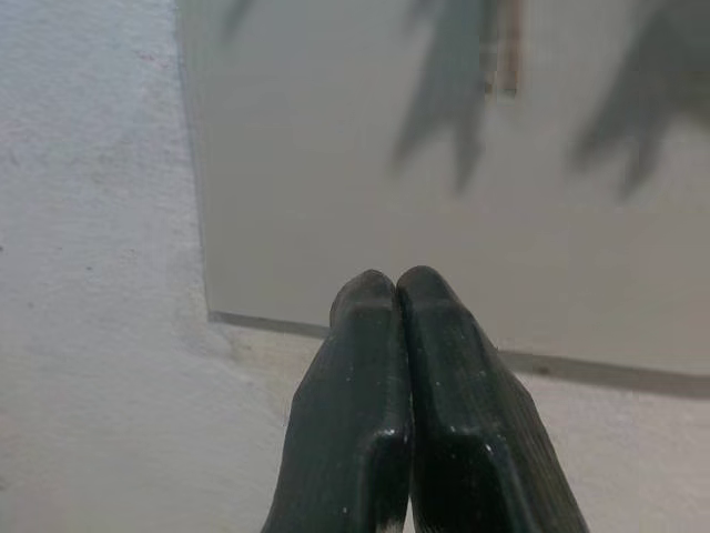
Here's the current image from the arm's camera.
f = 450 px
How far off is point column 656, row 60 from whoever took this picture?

12.9 centimeters.

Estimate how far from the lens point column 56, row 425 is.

28.0 centimeters.

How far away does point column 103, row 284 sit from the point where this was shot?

22.4 centimeters.

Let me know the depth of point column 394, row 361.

6.7 centimeters.

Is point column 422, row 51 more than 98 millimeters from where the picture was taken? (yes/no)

Yes.

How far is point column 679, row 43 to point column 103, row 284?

24.9 centimeters.

